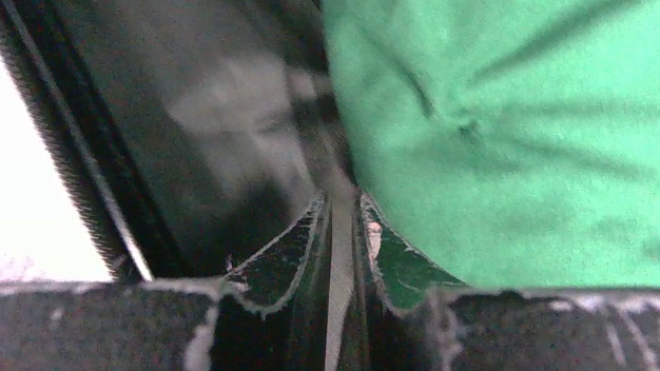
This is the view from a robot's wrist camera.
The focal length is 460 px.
Question: What distance along the pointing axis separates the jaws from the green shirt at (546, 78)?
Answer: About 23 millimetres.

Question: Left or right of the claw is the green shirt at (546, 78)?
Answer: Right.

